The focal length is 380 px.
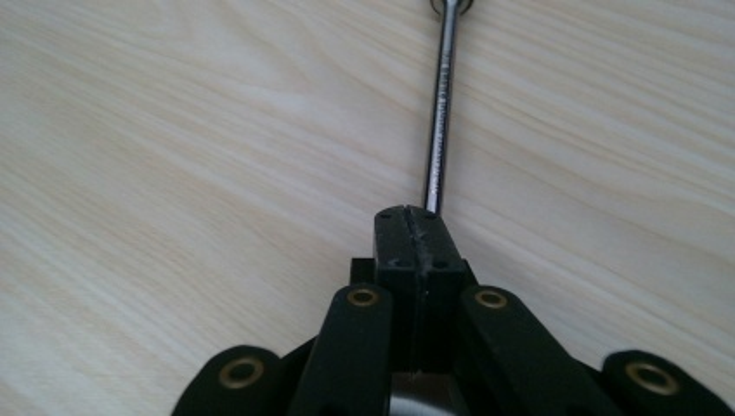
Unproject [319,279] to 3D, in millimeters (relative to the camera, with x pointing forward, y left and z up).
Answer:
(123, 15, -23)

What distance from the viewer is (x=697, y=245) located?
0.13 metres

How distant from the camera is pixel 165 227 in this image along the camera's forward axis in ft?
0.42

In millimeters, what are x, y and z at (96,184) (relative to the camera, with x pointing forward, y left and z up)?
(133, 97, 8)

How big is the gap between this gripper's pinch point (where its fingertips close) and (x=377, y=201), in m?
0.02

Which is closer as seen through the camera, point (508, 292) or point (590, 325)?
point (508, 292)

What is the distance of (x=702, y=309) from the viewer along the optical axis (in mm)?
119

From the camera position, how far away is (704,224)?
0.423 ft

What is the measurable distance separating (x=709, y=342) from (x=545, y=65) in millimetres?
111

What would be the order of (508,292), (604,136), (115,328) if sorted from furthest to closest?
(604,136) > (115,328) > (508,292)

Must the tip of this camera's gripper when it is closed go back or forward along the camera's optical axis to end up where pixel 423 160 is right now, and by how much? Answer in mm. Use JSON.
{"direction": "forward", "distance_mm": 24}

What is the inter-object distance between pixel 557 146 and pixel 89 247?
168 millimetres

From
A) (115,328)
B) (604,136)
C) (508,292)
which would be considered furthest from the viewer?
(604,136)

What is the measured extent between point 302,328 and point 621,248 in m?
0.11

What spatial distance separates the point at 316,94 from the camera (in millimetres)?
146

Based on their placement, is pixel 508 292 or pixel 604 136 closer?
pixel 508 292

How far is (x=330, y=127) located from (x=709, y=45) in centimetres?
16.0

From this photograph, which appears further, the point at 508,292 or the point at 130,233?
the point at 130,233

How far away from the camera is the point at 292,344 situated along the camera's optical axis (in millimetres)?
116

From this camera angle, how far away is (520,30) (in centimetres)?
15.7

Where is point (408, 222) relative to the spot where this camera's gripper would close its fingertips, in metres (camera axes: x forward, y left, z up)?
(-0.020, -0.001, 0.003)

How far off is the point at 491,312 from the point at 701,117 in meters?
0.14

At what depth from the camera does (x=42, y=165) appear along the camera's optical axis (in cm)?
13.6

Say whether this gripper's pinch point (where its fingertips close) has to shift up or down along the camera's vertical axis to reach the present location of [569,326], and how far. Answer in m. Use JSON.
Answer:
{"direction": "down", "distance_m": 0.031}

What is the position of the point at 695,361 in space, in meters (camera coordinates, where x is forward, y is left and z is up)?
(0.114, -0.100, -0.047)

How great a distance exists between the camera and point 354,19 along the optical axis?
15.9 centimetres

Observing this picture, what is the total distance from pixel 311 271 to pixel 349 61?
0.280 ft
